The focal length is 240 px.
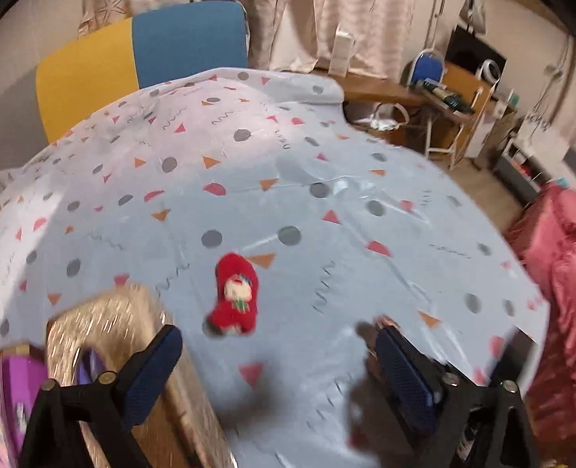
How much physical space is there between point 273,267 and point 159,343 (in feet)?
0.693

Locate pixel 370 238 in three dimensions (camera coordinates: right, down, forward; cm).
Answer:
(11.8, 0.5, 33.2)

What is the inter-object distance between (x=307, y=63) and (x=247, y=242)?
90.7 centimetres

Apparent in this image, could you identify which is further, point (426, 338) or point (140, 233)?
point (140, 233)

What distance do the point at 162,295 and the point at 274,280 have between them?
0.135 metres

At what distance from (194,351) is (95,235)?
9.92 inches

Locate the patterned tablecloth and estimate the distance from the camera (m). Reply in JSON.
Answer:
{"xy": [320, 170], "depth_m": 0.397}

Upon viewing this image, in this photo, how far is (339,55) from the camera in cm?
75.2

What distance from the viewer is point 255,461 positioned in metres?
0.148

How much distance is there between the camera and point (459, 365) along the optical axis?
21.5 cm

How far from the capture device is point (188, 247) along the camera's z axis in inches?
11.62

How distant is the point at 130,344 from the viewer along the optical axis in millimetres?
123

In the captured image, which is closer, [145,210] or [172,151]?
[145,210]

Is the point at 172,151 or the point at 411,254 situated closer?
the point at 411,254

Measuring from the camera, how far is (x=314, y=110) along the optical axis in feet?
1.992

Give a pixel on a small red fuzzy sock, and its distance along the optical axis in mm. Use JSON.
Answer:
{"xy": [236, 294], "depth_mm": 221}

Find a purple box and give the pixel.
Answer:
[17, 391]

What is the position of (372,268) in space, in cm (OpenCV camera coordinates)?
(11.0, 4.3, 30.0)

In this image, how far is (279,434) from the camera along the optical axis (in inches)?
6.69

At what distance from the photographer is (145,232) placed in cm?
30.3
